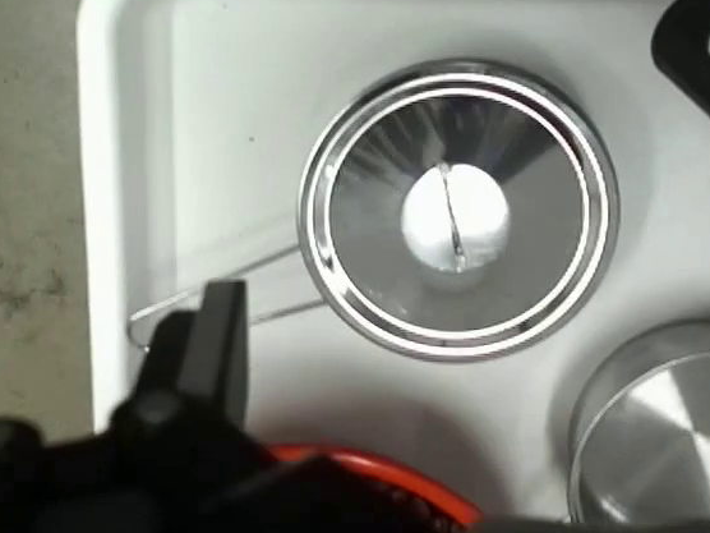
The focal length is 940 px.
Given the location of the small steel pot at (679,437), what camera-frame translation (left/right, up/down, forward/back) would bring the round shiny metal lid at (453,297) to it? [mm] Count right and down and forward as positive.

80, 50, 19

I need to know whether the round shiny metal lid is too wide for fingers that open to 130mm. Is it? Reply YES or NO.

NO.

